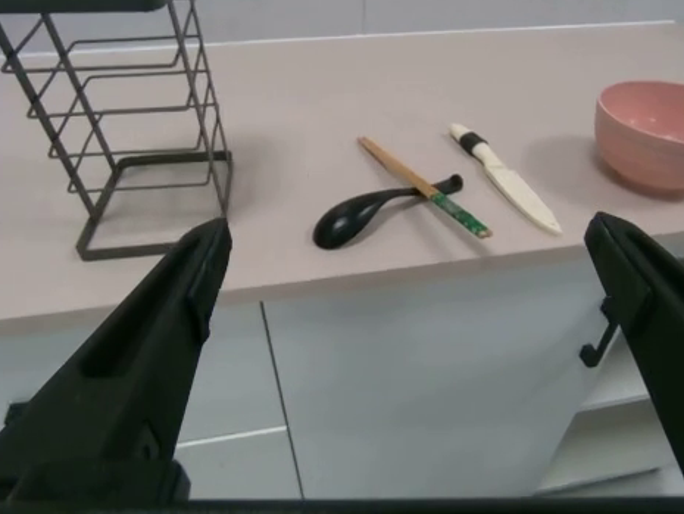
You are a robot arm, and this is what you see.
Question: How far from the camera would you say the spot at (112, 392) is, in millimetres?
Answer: 78 mm.

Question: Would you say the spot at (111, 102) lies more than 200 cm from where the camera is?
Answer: No.

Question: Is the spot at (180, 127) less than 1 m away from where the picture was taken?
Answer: Yes.

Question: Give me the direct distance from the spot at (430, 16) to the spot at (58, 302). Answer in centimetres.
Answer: 76.0 cm.

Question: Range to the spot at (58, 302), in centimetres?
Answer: 38.4 cm.

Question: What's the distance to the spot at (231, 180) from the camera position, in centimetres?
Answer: 50.2 cm.

